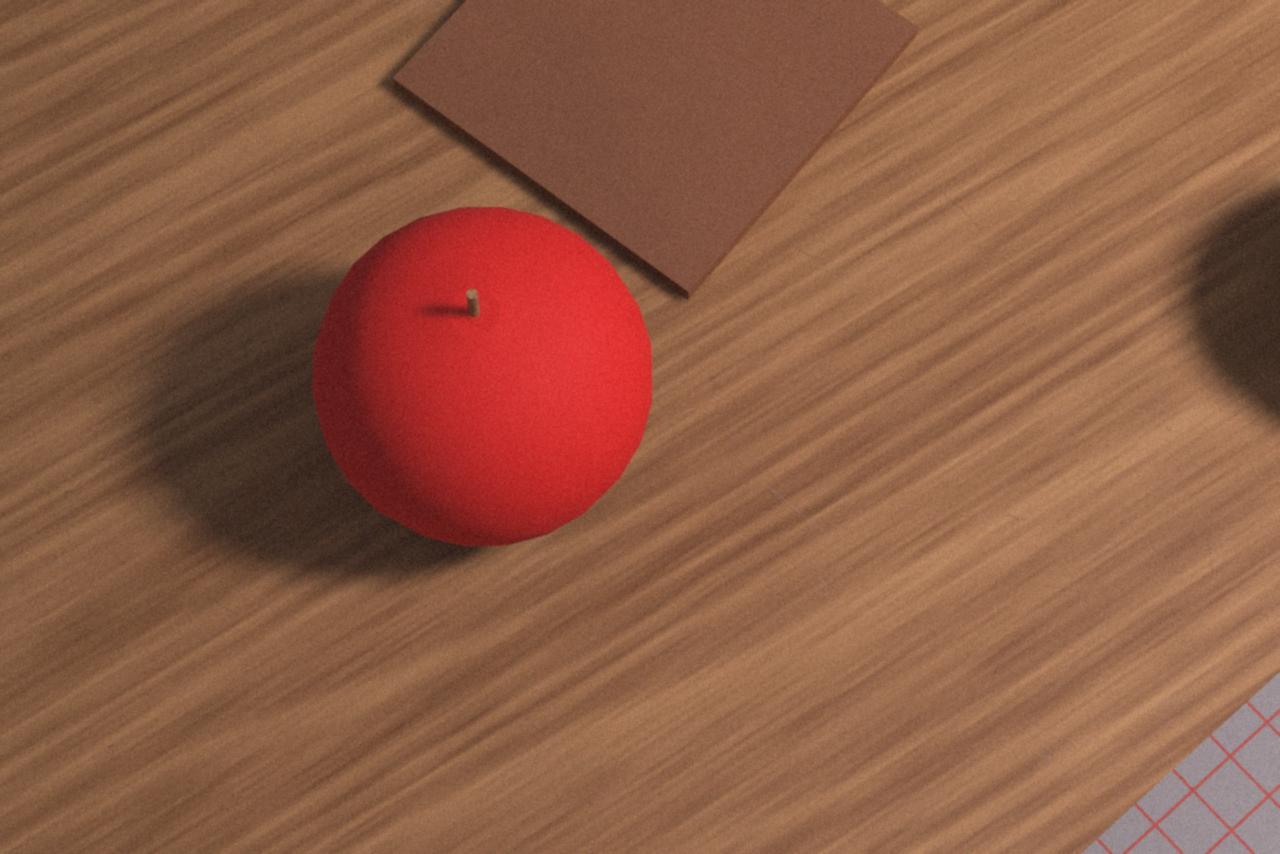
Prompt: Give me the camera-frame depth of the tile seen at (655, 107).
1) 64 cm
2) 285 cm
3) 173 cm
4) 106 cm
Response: 1) 64 cm

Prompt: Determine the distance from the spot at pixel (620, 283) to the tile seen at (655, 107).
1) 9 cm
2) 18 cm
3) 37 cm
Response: 1) 9 cm

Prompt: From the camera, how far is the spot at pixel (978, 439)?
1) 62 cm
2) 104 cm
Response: 1) 62 cm

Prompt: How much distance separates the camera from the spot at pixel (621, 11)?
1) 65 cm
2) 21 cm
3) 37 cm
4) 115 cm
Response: 1) 65 cm

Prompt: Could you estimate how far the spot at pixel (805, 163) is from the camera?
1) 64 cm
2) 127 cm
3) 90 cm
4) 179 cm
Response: 1) 64 cm

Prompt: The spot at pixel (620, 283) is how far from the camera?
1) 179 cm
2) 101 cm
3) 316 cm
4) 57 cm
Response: 4) 57 cm

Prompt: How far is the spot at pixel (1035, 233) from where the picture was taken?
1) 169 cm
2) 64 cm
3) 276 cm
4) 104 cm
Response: 2) 64 cm

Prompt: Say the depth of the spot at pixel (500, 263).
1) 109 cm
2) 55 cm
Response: 2) 55 cm

